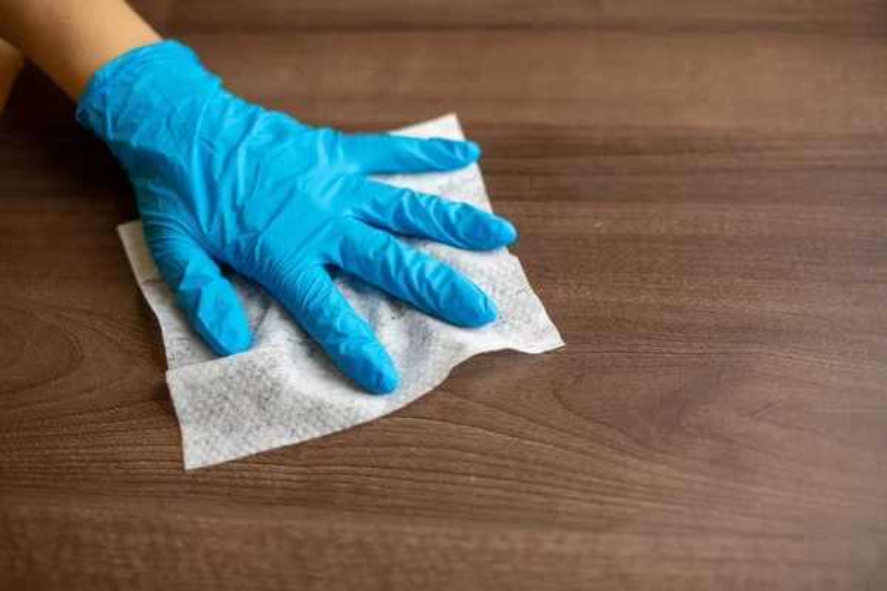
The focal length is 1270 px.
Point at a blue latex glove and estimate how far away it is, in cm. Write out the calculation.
Position in the image: (281, 207)
Endpoints: (80, 101), (494, 316)
Size in pixels = √((494 - 80)² + (316 - 101)²) = 466 px
Physical size ≈ 20.7 cm
Depth = focal length · physical size / size in pixels = 1270 · 20.7 / 466 = 56.4 cm
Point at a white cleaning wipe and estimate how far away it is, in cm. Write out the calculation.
Position in the image: (305, 373)
Endpoints: (176, 399), (522, 271)
Size in pixels = √((522 - 176)² + (399 - 271)²) = 369 px
Physical size ≈ 15.3 cm
Depth = focal length · physical size / size in pixels = 1270 · 15.3 / 369 = 52.7 cm
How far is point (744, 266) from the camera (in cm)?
54.9
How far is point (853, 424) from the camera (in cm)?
50.1
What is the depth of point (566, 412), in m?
0.51
